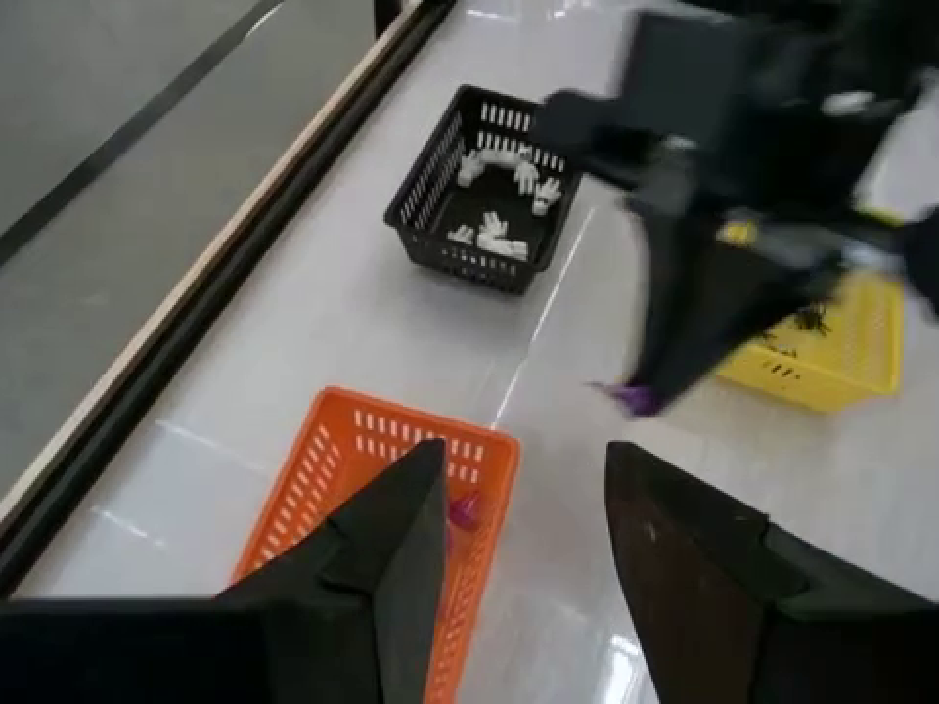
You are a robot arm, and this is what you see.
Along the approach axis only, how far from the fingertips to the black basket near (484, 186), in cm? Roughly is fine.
42 cm
